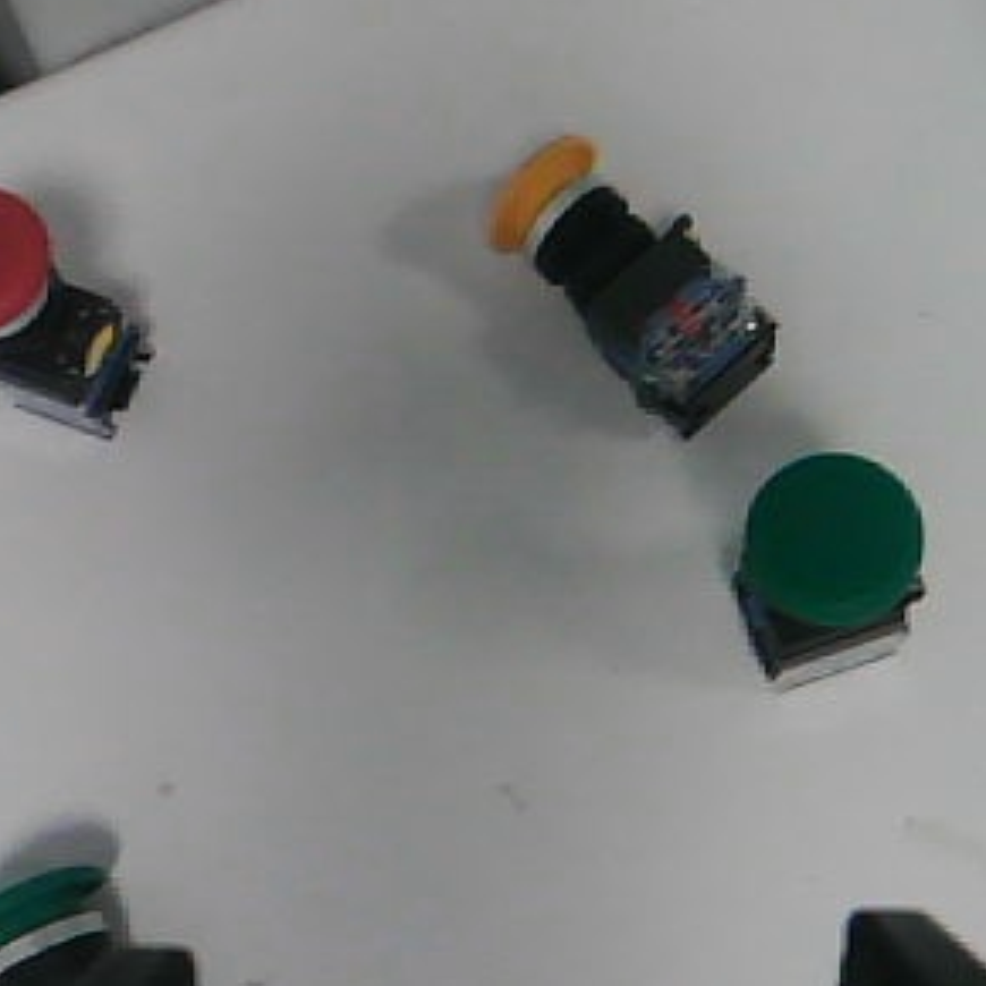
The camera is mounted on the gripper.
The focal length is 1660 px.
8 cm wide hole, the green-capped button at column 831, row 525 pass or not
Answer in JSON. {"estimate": true}
